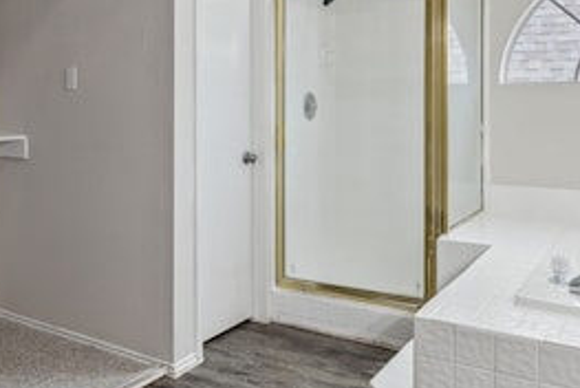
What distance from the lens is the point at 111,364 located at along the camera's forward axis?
2.98 meters

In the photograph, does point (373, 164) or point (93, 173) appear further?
point (373, 164)

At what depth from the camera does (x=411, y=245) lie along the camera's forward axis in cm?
356

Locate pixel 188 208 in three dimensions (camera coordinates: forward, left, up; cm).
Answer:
(294, 45, -6)

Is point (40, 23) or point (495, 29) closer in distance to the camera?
point (40, 23)

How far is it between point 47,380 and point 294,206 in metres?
1.57

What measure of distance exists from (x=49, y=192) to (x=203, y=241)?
2.57 feet

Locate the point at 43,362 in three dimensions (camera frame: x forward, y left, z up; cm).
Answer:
(294, 108, -73)

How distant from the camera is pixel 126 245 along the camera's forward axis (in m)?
2.98

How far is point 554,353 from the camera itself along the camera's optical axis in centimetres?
201

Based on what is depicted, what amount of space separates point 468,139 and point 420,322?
5.94 feet

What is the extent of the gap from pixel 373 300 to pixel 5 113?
209 cm

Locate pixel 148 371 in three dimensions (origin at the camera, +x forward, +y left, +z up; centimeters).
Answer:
(292, 61, -74)

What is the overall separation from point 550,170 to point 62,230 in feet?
8.46

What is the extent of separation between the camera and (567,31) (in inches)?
148

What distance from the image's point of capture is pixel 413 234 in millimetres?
3553

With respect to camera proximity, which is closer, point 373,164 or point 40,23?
point 40,23

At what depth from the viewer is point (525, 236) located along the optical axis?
11.2 ft

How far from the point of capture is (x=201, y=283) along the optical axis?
10.7ft

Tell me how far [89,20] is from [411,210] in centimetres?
185

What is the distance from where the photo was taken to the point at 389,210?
3.64 meters
